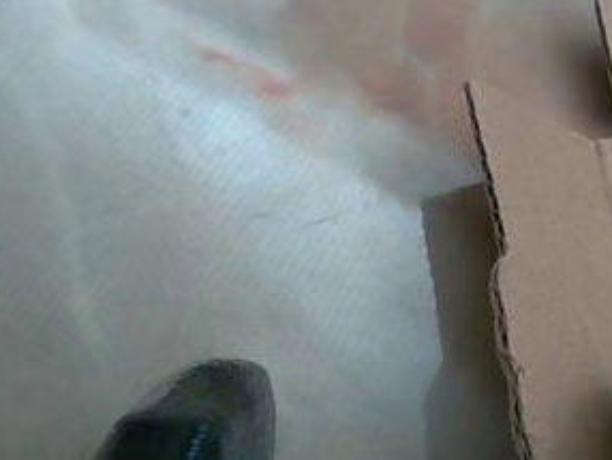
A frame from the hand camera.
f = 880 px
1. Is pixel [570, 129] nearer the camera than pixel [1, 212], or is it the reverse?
Pixel [1, 212]
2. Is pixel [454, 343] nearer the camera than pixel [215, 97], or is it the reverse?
Pixel [454, 343]
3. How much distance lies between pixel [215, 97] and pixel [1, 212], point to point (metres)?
0.036 meters
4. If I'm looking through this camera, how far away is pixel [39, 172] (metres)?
0.124 meters
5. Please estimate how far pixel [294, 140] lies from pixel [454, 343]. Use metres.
0.041 meters
